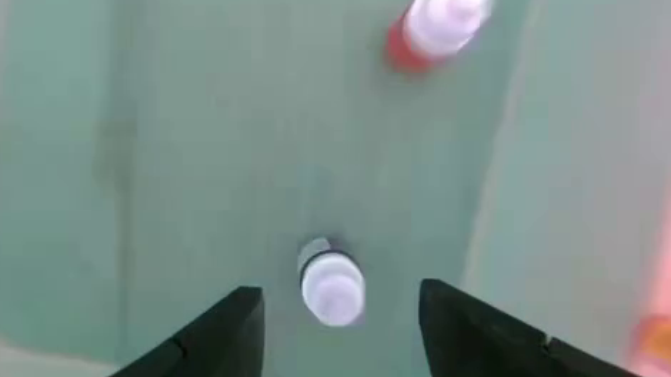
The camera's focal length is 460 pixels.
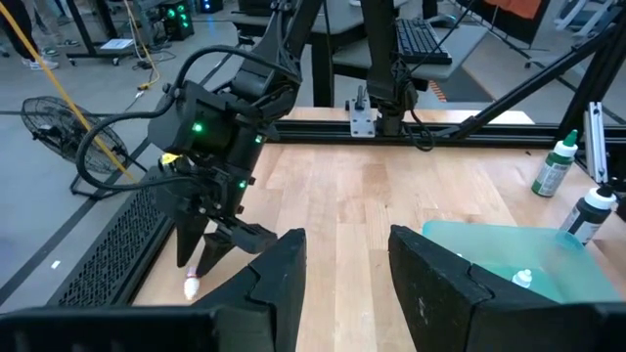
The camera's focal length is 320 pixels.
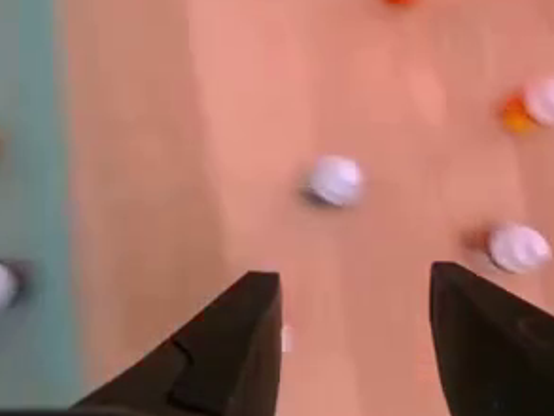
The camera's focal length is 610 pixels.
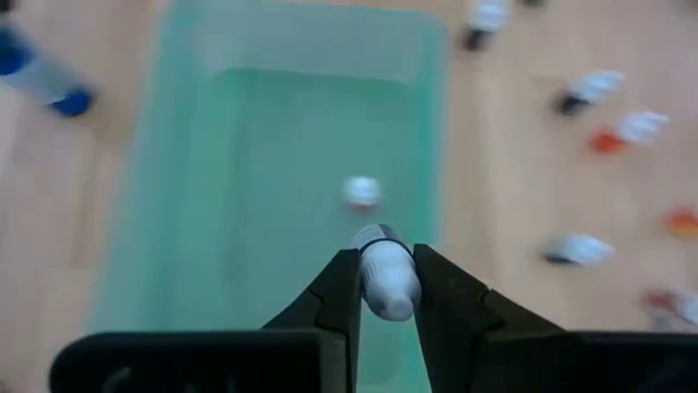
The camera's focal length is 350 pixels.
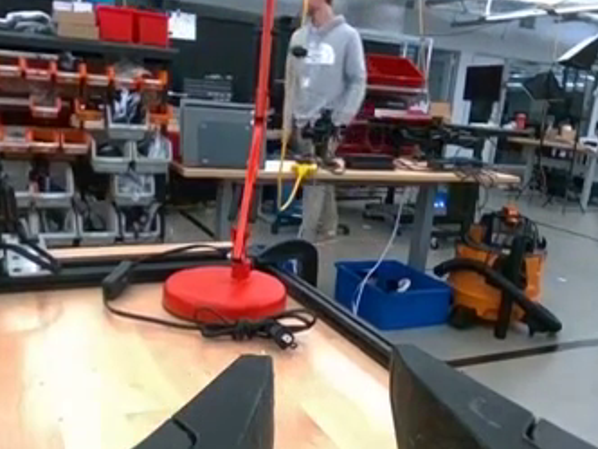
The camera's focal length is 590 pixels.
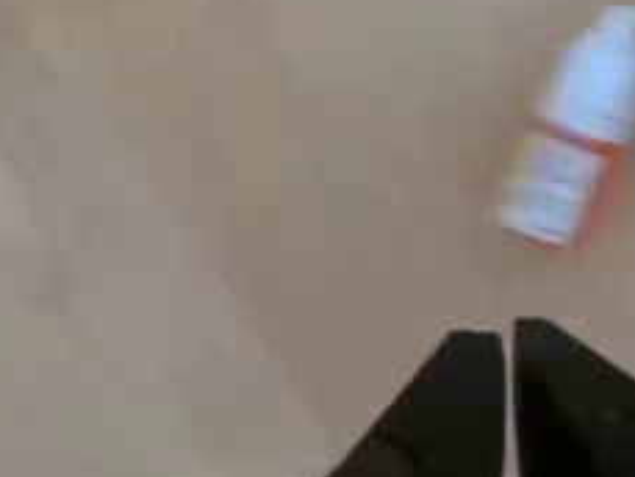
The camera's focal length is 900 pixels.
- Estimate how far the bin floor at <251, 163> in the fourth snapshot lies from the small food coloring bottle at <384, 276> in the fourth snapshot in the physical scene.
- 209 mm
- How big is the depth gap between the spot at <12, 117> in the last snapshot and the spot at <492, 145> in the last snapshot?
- 32 mm
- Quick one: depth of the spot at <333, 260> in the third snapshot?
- 264 mm
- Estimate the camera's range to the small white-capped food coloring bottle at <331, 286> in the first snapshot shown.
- 128 mm
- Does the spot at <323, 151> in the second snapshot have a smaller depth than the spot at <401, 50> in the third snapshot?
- no
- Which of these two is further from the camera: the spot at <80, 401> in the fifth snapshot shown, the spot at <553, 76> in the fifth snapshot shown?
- the spot at <553, 76> in the fifth snapshot shown
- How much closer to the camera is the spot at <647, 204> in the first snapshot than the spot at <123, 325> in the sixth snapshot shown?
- 46 mm
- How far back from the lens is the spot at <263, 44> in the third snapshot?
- 266 mm
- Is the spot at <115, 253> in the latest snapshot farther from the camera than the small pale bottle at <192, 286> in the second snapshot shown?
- no
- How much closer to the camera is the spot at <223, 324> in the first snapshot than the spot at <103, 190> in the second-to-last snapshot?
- 2218 mm
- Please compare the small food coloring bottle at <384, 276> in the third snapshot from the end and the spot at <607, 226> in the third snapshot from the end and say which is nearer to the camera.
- the small food coloring bottle at <384, 276> in the third snapshot from the end
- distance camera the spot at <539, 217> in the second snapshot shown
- 505 mm
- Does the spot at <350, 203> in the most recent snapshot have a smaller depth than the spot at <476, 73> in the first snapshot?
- no
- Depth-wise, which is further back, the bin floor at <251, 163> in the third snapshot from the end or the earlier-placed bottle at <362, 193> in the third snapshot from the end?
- the bin floor
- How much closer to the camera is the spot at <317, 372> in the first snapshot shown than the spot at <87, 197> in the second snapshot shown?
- 1748 mm
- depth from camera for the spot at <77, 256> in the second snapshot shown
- 1557 mm
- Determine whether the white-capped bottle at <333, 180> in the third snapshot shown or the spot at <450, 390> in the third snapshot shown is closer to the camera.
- the spot at <450, 390> in the third snapshot shown
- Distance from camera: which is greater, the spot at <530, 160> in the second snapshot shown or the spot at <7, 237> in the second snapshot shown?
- the spot at <7, 237> in the second snapshot shown
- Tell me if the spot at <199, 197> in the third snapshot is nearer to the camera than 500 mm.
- yes
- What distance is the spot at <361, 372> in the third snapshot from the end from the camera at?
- 236 mm
